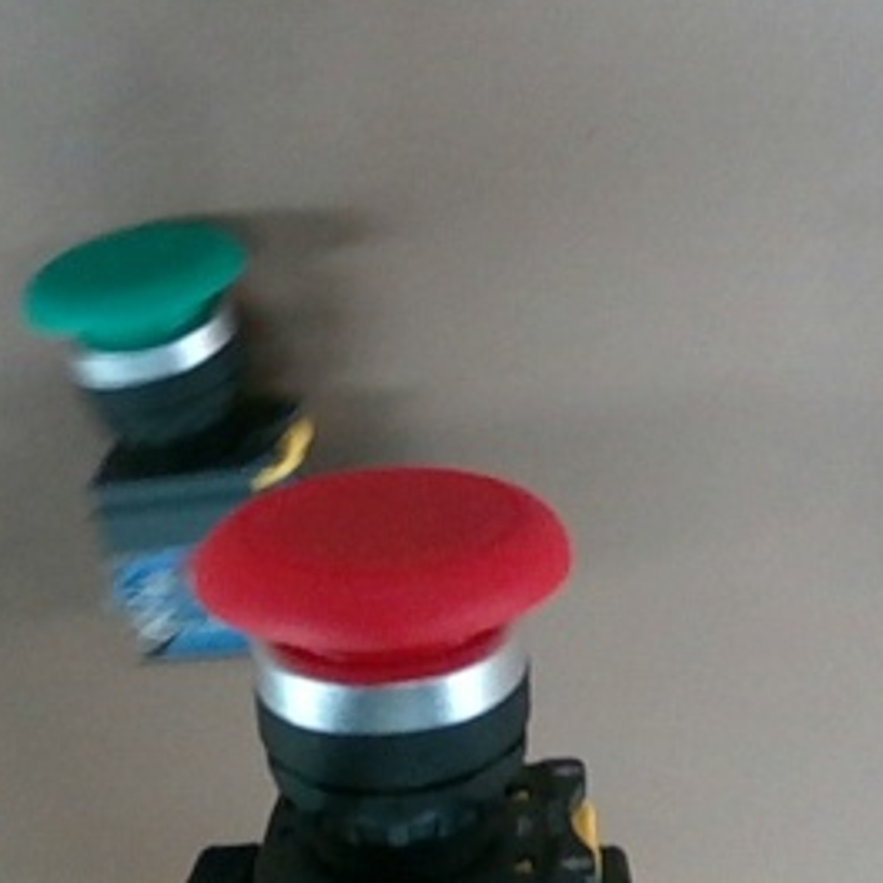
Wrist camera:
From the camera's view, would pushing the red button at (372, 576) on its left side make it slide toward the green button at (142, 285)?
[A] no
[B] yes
[A] no
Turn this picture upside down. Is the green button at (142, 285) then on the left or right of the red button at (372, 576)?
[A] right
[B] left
[A] right
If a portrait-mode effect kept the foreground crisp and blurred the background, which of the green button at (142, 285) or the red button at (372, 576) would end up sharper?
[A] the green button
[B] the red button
[B] the red button
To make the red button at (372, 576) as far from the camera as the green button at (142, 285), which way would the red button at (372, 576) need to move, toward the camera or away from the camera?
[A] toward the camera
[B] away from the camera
[B] away from the camera
